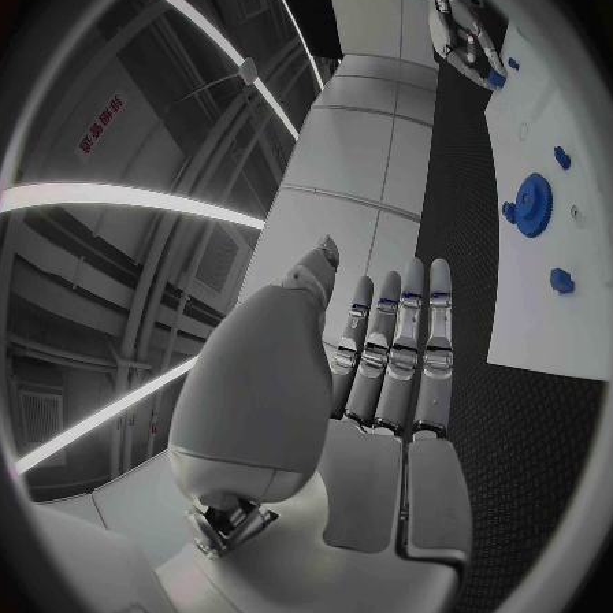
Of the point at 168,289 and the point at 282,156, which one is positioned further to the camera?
the point at 282,156

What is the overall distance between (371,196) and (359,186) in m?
0.114

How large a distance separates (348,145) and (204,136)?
1914mm

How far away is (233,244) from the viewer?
290.6cm

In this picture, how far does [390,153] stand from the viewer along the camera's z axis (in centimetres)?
116.6

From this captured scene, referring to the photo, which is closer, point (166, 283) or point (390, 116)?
point (390, 116)

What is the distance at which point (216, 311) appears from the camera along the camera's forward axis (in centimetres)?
302.2

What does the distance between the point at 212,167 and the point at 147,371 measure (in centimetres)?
229.7

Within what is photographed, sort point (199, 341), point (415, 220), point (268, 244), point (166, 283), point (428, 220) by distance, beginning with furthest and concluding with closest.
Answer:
point (199, 341)
point (166, 283)
point (268, 244)
point (415, 220)
point (428, 220)

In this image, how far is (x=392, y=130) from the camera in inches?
46.54

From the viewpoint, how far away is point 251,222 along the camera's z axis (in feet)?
6.508

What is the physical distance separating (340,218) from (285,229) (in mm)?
409

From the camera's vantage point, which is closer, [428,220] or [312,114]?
[428,220]

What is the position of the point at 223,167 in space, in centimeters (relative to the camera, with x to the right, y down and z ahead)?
(-115.2, -155.9, 215.9)

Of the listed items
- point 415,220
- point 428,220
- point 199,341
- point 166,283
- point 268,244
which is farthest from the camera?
point 199,341

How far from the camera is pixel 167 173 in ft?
5.077

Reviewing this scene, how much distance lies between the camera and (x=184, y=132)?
5.112 ft

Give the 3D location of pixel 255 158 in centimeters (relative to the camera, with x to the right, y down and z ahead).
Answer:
(-83.9, -195.7, 260.4)

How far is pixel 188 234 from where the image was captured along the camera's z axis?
207.6cm

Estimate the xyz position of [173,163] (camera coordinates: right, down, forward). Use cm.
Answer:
(-153.8, -133.2, 156.4)

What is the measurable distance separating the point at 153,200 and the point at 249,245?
236.1cm

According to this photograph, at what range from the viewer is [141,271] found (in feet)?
5.013

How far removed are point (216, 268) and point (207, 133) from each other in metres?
1.637
